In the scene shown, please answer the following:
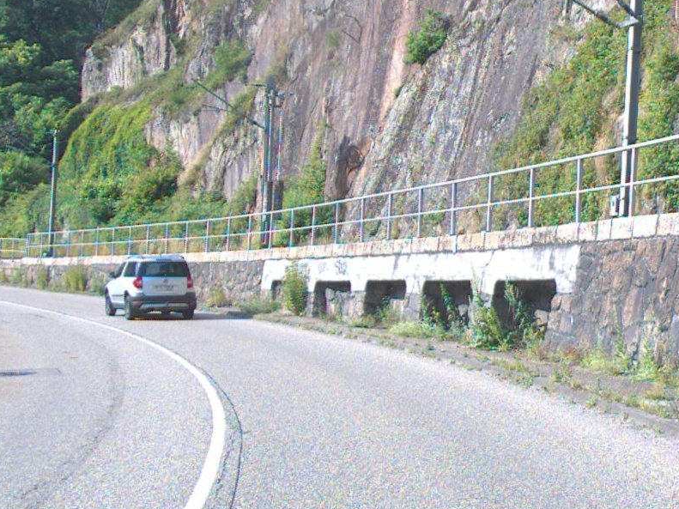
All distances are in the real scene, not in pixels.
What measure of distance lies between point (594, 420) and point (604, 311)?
581cm

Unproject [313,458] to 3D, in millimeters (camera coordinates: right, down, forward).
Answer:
(-219, 1684, 12139)

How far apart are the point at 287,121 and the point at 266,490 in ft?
186

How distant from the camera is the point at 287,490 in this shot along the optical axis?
412 inches

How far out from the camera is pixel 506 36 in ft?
158

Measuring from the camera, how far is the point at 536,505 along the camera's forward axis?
31.0 feet

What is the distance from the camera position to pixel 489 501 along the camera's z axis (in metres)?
9.52

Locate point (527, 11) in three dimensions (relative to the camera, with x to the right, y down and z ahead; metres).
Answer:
(6.50, -8.07, 47.90)

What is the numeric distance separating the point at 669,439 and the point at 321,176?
49300 millimetres

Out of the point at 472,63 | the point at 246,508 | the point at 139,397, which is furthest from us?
the point at 472,63

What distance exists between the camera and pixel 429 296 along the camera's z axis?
28.8 meters

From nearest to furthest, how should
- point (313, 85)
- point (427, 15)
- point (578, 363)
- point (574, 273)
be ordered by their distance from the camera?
point (578, 363), point (574, 273), point (427, 15), point (313, 85)

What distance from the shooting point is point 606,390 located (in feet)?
53.4

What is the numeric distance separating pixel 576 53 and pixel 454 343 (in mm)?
17699

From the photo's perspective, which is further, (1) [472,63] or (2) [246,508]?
(1) [472,63]

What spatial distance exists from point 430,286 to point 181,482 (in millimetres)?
18070

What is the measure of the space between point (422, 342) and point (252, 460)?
15.1 metres

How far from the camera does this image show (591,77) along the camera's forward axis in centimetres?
4063

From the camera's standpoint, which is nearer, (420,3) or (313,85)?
(420,3)

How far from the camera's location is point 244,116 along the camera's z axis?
7281 centimetres

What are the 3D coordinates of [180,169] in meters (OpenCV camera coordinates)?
(-8.70, -4.48, 79.40)

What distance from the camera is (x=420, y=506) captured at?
954 centimetres

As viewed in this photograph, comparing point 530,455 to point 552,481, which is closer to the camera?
point 552,481
